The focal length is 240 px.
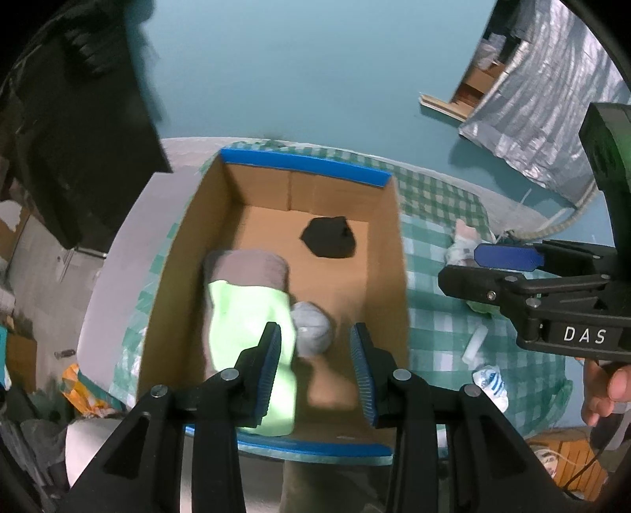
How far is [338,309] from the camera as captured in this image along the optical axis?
0.31 m

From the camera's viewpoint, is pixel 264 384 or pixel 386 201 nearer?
pixel 264 384

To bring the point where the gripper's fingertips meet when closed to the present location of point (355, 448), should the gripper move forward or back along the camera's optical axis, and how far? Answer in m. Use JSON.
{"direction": "forward", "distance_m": 0.028}

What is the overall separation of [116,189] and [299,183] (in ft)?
2.55

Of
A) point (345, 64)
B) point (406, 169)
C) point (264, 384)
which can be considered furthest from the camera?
point (406, 169)

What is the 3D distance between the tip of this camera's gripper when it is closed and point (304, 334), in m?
0.13

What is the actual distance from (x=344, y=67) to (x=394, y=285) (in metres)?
0.70

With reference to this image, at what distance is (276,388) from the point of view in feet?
0.68

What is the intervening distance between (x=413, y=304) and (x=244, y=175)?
0.991ft

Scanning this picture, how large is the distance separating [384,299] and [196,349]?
0.773 feet

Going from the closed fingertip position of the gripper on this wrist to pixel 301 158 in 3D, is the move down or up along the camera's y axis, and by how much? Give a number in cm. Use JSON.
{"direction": "up", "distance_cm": 16.5}

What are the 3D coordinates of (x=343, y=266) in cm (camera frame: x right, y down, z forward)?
(4.1, 0.1, 34.0)

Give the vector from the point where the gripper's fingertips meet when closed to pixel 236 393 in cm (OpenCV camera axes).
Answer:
(-2.6, 0.9, -5.9)

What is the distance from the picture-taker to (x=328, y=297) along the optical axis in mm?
319

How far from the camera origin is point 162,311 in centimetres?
19.5

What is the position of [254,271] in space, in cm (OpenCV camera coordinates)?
(-7.3, 0.7, 29.1)

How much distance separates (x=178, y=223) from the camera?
0.34 m

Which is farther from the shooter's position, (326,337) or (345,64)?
(345,64)

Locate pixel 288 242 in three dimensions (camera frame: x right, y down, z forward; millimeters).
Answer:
(-37, -33, 347)

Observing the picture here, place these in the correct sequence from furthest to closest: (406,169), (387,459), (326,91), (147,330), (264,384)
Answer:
(406,169) > (326,91) > (387,459) > (147,330) > (264,384)

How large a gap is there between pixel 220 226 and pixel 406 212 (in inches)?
28.00

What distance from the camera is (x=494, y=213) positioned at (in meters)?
1.02

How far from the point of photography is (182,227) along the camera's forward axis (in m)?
0.22

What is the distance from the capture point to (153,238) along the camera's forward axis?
32.3 cm

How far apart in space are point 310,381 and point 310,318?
82mm

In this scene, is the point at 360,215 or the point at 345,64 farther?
the point at 345,64

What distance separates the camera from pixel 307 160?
27.6 cm
